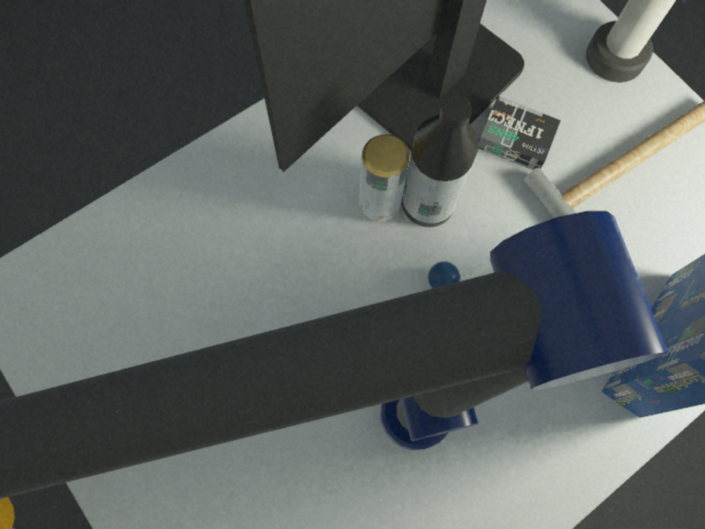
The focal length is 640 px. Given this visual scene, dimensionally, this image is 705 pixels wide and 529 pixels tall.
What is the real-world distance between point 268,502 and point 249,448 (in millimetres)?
62

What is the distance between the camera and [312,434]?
73.6 cm

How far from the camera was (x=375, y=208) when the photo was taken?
0.781 m

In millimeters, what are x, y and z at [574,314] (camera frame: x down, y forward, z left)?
(21, 273, -95)

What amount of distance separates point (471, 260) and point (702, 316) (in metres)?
0.279

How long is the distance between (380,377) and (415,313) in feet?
0.109

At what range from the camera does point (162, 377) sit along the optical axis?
303 mm

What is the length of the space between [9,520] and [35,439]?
1.324 ft

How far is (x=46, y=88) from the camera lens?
1.777 metres

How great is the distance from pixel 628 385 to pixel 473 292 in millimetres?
480

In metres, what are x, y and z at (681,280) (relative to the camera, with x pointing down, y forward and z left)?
(0.019, 0.743, -0.386)

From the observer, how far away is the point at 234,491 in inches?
28.16

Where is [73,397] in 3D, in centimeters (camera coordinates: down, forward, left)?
(6.3, 30.8, 13.3)

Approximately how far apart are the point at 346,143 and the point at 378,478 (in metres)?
0.427

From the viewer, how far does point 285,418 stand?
299 millimetres

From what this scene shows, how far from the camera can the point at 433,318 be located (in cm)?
28.8

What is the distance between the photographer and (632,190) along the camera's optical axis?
0.840 metres

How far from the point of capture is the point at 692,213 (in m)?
0.831
